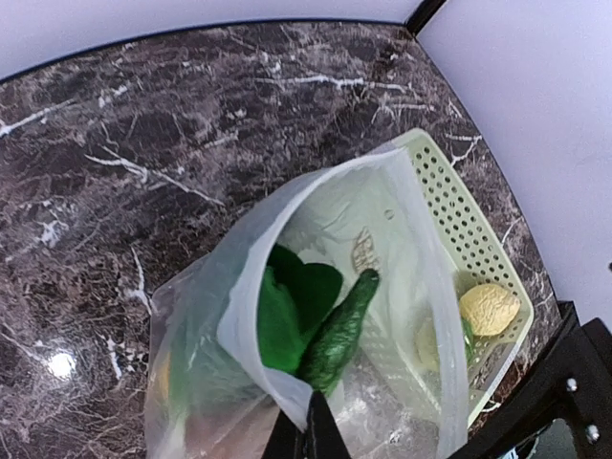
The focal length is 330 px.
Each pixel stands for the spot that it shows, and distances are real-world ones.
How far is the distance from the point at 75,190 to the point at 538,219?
78.7 centimetres

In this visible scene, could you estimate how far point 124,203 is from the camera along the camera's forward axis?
308mm

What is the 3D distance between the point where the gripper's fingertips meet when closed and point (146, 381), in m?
0.24

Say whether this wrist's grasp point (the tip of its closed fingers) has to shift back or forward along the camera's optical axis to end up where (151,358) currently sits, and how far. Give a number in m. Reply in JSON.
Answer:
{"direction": "forward", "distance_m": 0.181}

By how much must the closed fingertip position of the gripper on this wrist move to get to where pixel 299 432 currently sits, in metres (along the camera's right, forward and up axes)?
(-0.002, -0.022, 0.004)

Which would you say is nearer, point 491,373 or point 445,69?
point 491,373

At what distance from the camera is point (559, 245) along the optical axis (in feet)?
1.74

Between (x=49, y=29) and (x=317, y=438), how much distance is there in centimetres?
51.2

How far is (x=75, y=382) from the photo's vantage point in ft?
0.78

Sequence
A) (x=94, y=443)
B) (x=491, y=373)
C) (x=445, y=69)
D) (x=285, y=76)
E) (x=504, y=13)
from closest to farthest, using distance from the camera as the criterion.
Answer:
(x=94, y=443), (x=491, y=373), (x=285, y=76), (x=504, y=13), (x=445, y=69)

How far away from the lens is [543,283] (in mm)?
501

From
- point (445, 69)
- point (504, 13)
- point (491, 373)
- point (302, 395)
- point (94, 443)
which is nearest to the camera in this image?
point (302, 395)

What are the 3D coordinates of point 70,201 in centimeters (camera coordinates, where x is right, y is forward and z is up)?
(-23.9, 28.7, 3.1)

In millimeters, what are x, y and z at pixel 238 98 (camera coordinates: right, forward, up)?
(-76, 393, 168)

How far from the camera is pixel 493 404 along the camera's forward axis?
38.4cm

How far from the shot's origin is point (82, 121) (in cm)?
31.5

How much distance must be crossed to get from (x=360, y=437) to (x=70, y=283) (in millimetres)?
343

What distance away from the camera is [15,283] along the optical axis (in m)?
0.24

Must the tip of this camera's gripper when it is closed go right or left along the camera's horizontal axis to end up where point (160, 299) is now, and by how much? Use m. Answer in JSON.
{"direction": "left", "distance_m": 0.135}

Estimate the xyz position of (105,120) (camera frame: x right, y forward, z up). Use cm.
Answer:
(-22.5, 32.5, 12.9)

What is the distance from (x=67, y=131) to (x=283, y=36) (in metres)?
0.35

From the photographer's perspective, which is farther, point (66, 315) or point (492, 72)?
point (492, 72)

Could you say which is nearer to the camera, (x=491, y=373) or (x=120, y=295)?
(x=120, y=295)

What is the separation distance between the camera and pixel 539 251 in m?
0.57

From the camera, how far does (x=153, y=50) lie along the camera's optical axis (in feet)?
1.23

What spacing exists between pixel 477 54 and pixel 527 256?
0.42 meters
